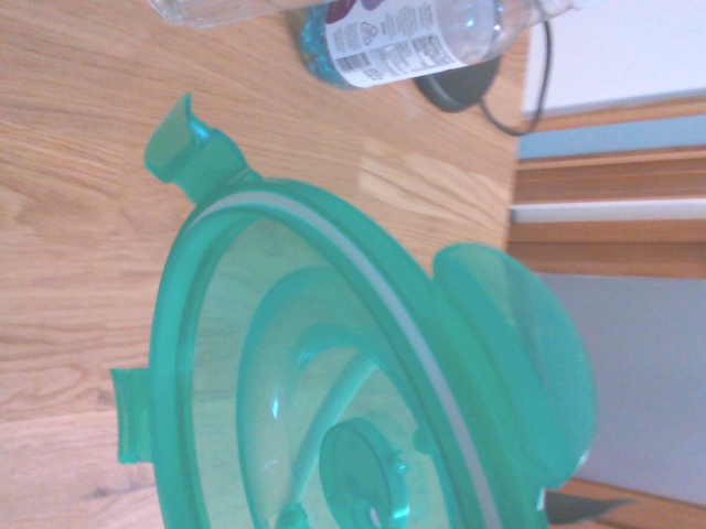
Range to point (x=95, y=488)?
(A) 25.0 cm
(B) 38.7 cm
(B) 38.7 cm

depth of point (x=455, y=173)
(A) 141.7 cm
(B) 65.1 cm
(B) 65.1 cm

Distance between point (x=95, y=488) and point (x=408, y=84) please
(A) 18.0 cm
(B) 39.6 cm
(B) 39.6 cm

